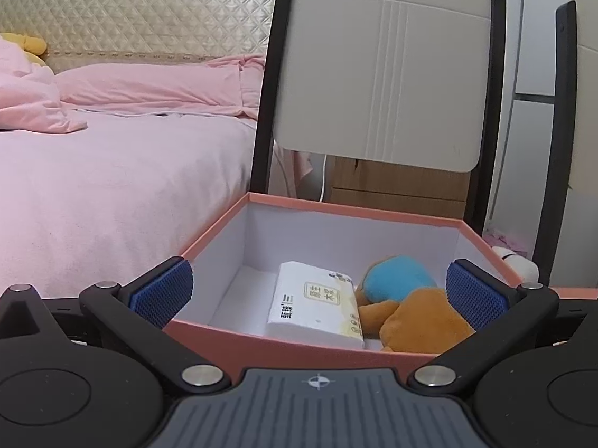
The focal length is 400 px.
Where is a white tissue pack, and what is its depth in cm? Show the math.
Location: (315, 306)
Edges: (273, 297), (358, 316)
Size in the image = √((358 - 273)² + (316 - 297)²) = 87 px
Real size ≈ 8.2 cm
Distance = focal length · real size / size in the image = 400 · 8.2 / 87 = 37.7 cm
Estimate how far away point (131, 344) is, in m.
0.067
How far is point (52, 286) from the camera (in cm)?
17.0
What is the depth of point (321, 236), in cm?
53.4
